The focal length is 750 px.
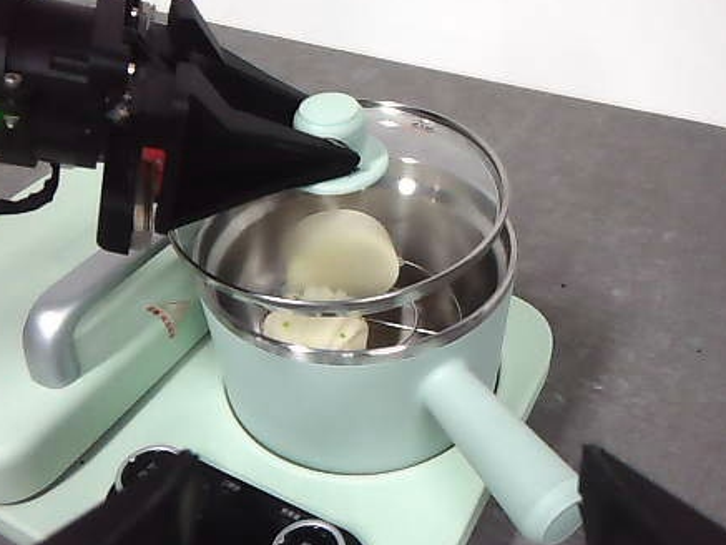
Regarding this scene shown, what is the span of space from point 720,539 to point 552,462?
0.205 m

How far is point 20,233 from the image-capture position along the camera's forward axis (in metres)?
0.470

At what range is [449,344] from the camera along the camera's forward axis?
321mm

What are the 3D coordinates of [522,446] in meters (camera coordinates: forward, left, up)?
(0.292, -0.063, -0.069)

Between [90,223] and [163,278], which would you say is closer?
[163,278]

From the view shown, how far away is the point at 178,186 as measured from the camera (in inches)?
11.91

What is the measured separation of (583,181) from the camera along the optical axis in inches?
25.60

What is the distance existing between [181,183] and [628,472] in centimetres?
23.4

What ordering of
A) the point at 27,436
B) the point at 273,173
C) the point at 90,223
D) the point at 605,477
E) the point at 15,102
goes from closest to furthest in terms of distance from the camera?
the point at 605,477, the point at 15,102, the point at 273,173, the point at 27,436, the point at 90,223

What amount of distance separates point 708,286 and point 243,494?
1.223ft

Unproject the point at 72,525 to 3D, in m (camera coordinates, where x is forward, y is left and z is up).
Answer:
(0.095, 0.036, -0.032)

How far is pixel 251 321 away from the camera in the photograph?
1.092 ft

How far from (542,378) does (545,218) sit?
229 mm

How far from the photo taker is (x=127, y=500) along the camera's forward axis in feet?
0.333

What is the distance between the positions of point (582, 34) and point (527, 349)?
0.432 m

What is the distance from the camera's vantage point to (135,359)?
1.289 ft

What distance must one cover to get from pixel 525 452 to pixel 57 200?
1.166 ft

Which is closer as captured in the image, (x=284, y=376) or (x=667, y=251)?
(x=284, y=376)

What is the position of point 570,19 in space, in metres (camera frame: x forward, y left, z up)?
(0.731, -0.202, 0.246)

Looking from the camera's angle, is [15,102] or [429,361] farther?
[429,361]

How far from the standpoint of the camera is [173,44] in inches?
12.41

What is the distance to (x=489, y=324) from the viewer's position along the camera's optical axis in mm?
335

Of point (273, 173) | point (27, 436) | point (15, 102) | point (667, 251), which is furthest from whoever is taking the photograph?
point (667, 251)
